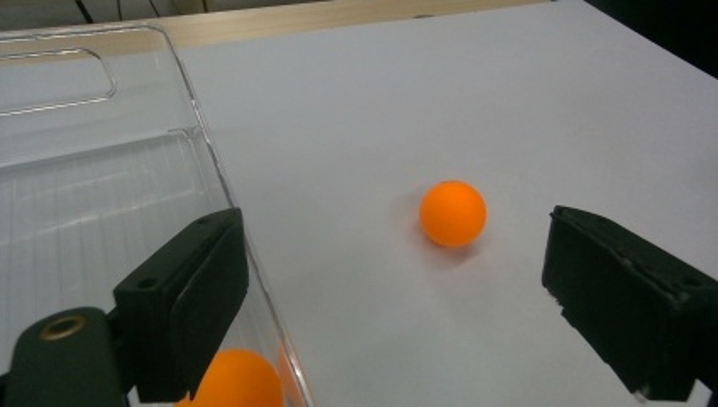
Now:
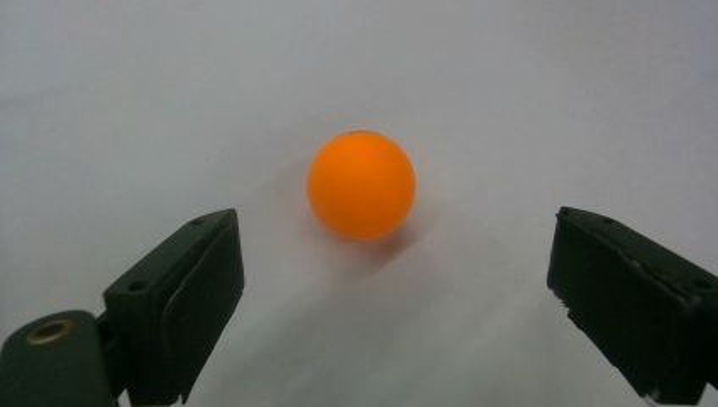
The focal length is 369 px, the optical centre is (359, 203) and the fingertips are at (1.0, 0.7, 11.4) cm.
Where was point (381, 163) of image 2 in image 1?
[466, 200]
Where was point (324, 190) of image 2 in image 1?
[429, 213]
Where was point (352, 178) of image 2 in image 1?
[450, 207]
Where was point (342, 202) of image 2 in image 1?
[443, 220]
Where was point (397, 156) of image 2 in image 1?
[476, 197]
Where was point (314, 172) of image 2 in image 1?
[424, 201]
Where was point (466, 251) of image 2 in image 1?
[511, 264]
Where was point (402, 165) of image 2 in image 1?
[478, 202]
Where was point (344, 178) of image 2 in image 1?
[445, 206]
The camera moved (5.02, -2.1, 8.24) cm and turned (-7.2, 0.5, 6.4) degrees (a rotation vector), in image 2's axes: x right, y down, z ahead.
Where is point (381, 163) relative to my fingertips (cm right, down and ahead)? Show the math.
Match in image 1: (466, 200)
Lens distortion: small
Corrected for the turn = (466, 200) rotated by (7.2, -0.5, -6.4) degrees = (460, 142)
Disparity in x = 460 - 381 = 79 px
Pixels from centre = 460 - 359 = 101 px
Depth = (focal length · move right - pixels from centre · move ahead) / disparity = (369 · 5.02 - 101 · 8.24) / 79 = (1852.38 - 832.24) / 79 = 1020.14 / 79 = 12.9 cm
Right of the camera = (x - centre x) · depth / focal length = (381 - 359) · 12.9 / 369 = 0.8 cm
Down from the camera = (y - centre y) · depth / focal length = (163 - 203) · 12.9 / 369 = -1.4 cm
From the fingertips = (right, down, depth) - fingertips = (0.8, -1.4, 12.9) - (1.0, 0.7, 11.4) = (-0.2, -2.1, 1.5) cm
Is that point where the fingertips would close? no
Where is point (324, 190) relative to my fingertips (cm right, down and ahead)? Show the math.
Match in image 1: (429, 213)
Lens distortion: small
Corrected for the turn = (429, 213) rotated by (7.2, -0.5, -6.4) degrees = (424, 159)
Disparity in x = 424 - 324 = 100 px
Pixels from centre = 424 - 359 = 65 px
Depth = (focal length · move right - pixels from centre · move ahead) / disparity = (369 · 5.02 - 65 · 8.24) / 100 = (1852.38 - 535.6) / 100 = 1316.78 / 100 = 13.2 cm
Right of the camera = (x - centre x) · depth / focal length = (324 - 359) · 13.2 / 369 = -1.3 cm
Down from the camera = (y - centre y) · depth / focal length = (190 - 203) · 13.2 / 369 = -0.5 cm
From the fingertips = (right, down, depth) - fingertips = (-1.3, -0.5, 13.2) - (1.0, 0.7, 11.4) = (-2.3, -1.2, 1.8) cm
Is that point where the fingertips would close? no
